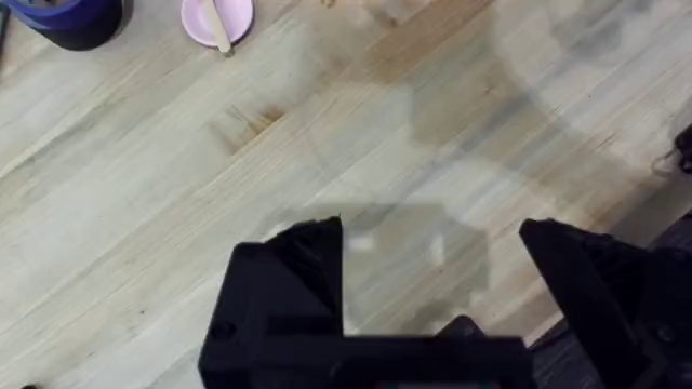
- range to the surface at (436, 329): 41.8 centimeters.
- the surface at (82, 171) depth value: 43.0 centimeters.
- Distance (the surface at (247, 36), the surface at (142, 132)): 15.8 centimeters.
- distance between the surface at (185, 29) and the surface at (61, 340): 36.2 centimeters.
